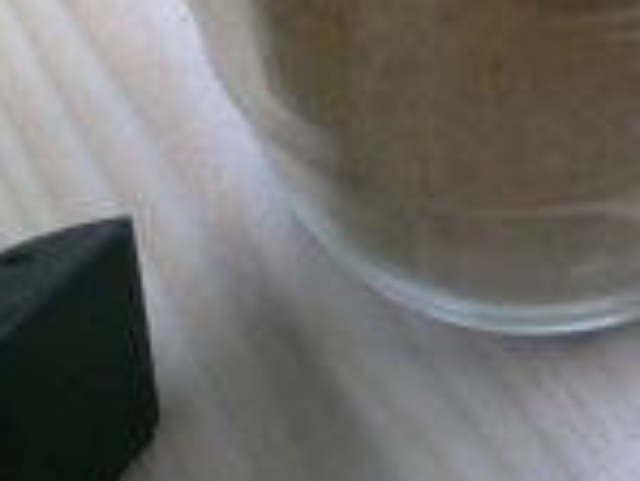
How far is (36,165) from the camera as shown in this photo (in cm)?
13.7

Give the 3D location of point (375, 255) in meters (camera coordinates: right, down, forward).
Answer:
(0.007, 0.002, 0.111)

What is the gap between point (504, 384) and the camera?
11.1cm

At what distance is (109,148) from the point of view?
13.6 cm

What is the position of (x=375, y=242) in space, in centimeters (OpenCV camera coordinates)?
(0.7, 0.0, 10.8)

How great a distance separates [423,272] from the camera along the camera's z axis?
10.8 cm

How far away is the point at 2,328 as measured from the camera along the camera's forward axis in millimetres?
73

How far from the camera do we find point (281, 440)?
11.3 cm

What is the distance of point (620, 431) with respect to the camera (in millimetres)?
106

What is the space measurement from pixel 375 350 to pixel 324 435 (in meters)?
0.012

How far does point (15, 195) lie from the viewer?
5.31 inches

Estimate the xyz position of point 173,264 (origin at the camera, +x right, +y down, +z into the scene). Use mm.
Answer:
(-18, 3, 126)

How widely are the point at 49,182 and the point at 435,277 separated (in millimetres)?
57

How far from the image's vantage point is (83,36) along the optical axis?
145mm
